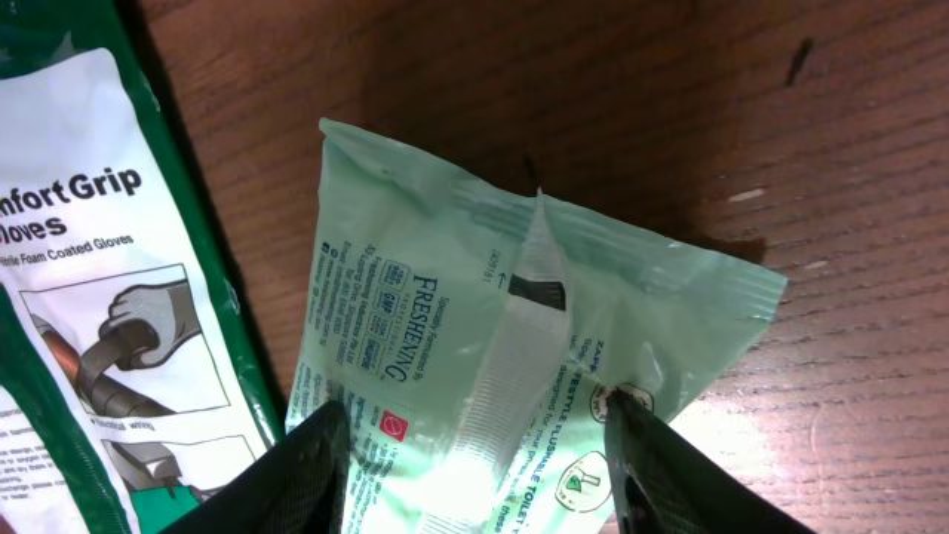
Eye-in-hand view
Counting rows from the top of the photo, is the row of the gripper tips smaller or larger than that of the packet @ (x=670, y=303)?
Larger

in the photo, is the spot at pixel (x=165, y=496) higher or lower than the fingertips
Lower

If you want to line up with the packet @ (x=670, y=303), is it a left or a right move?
Right

